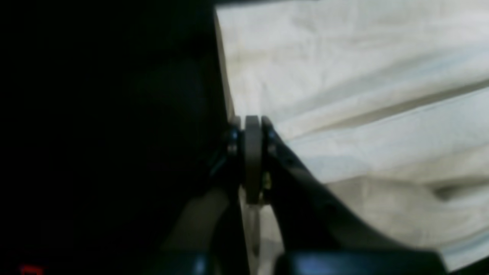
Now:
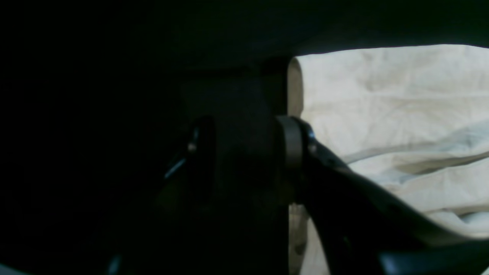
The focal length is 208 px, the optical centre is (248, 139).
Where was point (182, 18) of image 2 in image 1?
out of view
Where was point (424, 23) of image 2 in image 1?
out of view
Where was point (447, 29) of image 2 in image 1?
out of view
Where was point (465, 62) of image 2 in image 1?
out of view
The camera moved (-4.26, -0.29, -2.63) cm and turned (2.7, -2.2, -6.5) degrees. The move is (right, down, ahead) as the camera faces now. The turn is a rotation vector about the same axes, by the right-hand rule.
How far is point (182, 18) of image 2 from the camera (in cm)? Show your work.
Match in image 1: out of view, so can't triangulate
Depth ~ 18.7 cm
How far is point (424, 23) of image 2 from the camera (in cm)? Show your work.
Match in image 1: out of view, so can't triangulate
Depth ~ 16.8 cm
